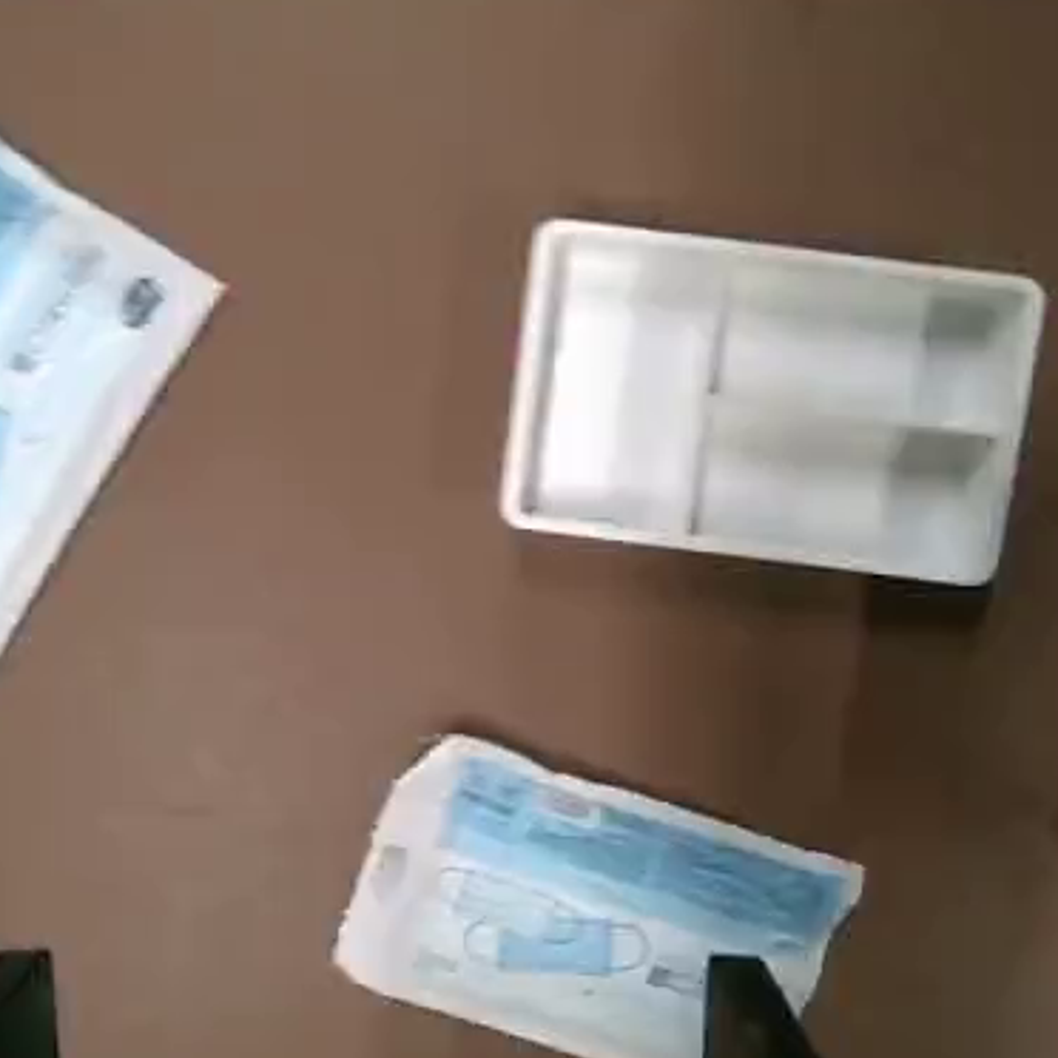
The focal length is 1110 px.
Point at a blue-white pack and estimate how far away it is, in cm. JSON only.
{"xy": [590, 905], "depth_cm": 56.0}
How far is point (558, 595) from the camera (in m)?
0.56
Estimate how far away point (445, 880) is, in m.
0.56
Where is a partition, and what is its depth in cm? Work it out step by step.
Pixel: (769, 408)
Endpoints: (517, 372), (1022, 435)
Span in the image = √((1022 - 517)² + (435 - 372)²) = 509 px
Actual span ≈ 24.1 cm
Distance = focal length × actual span / span in the image = 1110 × 24.1 / 509 = 52.6 cm
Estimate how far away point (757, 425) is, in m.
0.55
